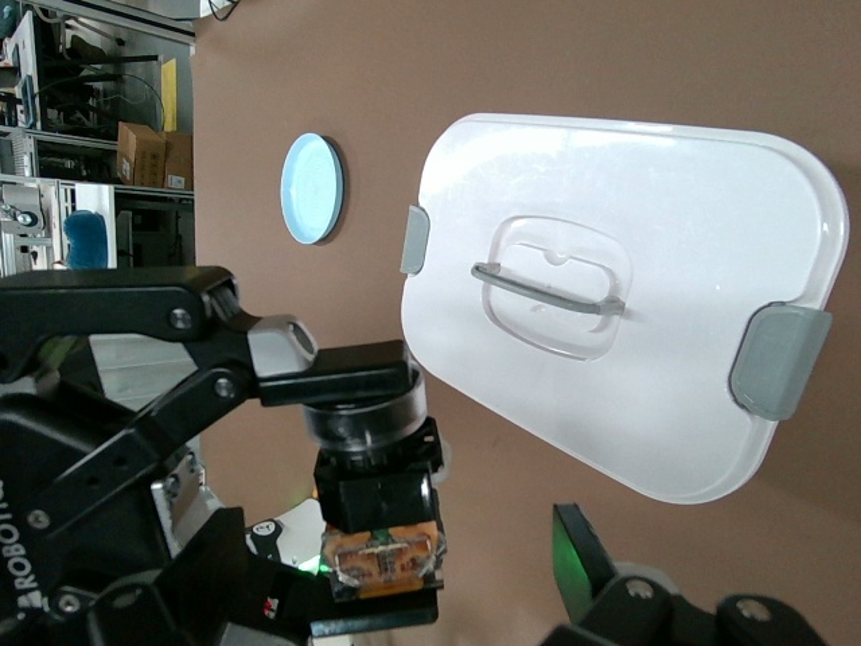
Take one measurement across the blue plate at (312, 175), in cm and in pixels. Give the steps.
True size ≈ 18.4 cm
Edge pixels: (312, 133), (312, 242)
Size in the image = 242 - 133 = 109 px
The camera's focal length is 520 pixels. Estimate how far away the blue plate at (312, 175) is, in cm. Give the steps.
Depth = focal length * true size / size in the image = 520 * 18.4 / 109 = 87.8 cm
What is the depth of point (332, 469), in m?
0.161
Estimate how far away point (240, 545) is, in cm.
14.5
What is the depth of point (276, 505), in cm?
113.4
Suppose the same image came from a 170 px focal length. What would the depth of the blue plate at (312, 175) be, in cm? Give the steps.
Depth = focal length * true size / size in the image = 170 * 18.4 / 109 = 28.7 cm
